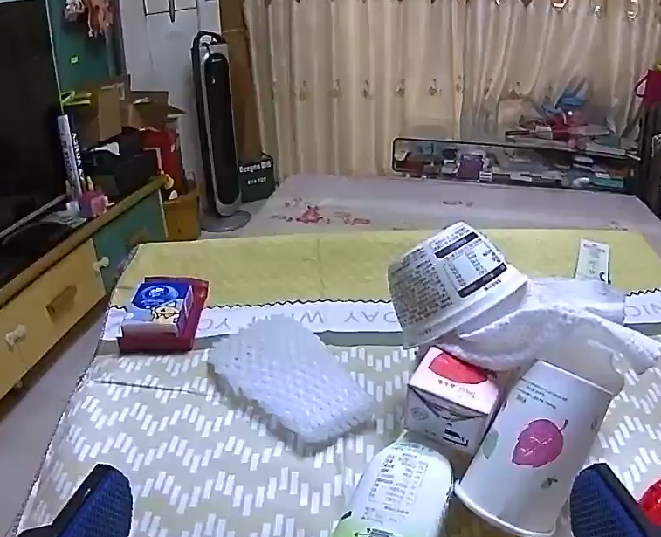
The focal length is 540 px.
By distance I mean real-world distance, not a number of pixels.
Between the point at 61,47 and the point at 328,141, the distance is 1.6 metres.
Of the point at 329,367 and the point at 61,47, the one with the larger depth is the point at 61,47.
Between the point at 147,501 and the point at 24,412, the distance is 1.4 metres.
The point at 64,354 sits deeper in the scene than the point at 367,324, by 1.2 metres.
